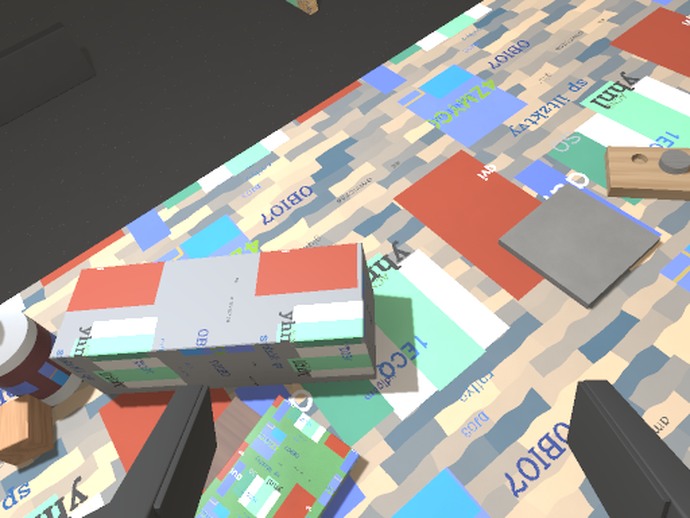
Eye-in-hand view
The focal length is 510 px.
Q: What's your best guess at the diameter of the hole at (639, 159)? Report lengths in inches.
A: 0.5 inches
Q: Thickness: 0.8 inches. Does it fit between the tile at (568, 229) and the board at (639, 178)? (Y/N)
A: N
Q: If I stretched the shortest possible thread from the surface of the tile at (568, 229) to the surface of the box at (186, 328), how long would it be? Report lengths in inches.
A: 4.6 inches
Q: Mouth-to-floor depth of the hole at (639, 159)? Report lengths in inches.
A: 0.2 inches
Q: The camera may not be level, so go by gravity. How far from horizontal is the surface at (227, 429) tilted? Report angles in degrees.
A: 0 deg
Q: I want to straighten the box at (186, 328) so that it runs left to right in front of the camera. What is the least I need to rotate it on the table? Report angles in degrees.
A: 0 deg
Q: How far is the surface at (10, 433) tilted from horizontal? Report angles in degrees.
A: 0 deg
